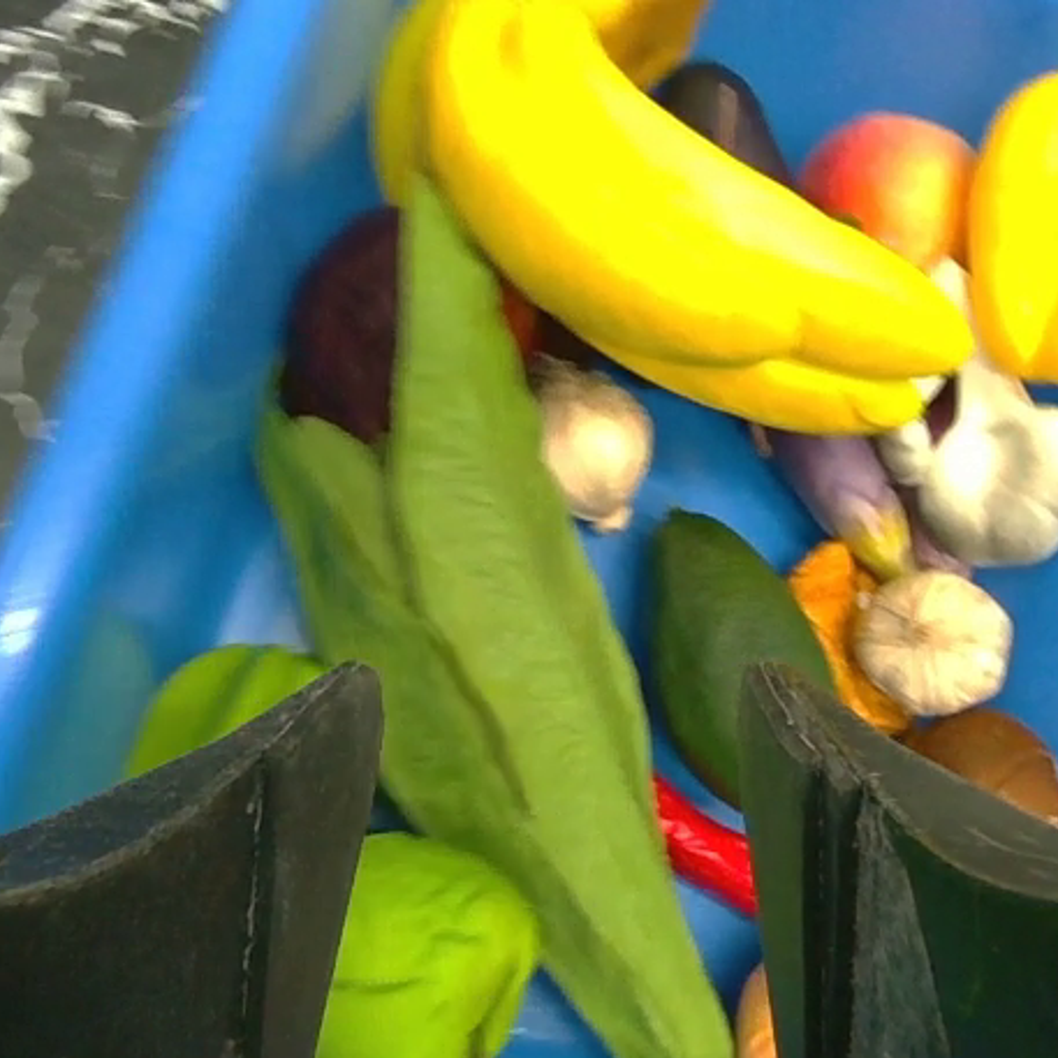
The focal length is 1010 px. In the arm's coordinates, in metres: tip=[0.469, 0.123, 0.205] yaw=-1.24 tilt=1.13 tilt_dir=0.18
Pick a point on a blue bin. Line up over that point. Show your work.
Blue bin: pixel (137, 577)
Going straight down, the gripper lands at: (425, 736)
Error right in the picture ≈ -0.070 m
Error up in the picture ≈ 0.031 m
Picture right, in the arm's axes = (cos(yaw), sin(yaw)) = (cos(-1.24), sin(-1.24)) = (0.325, -0.946)
Picture up, in the arm's axes = (-sin(yaw), cos(yaw)) = (0.946, 0.325)
Move = error right × picture right + error up × picture up = -0.070 × (0.325, -0.946) + 0.031 × (0.946, 0.325) = (0.007, 0.076) m
Goal = tip + move = (0.469, 0.123) + (0.007, 0.076) = (0.476, 0.199) m
Length of the move = √(0.007² + 0.076²) = 0.076 m
Lined up already (within 0.02 m)? 0.076 ≥ 0.02, so no
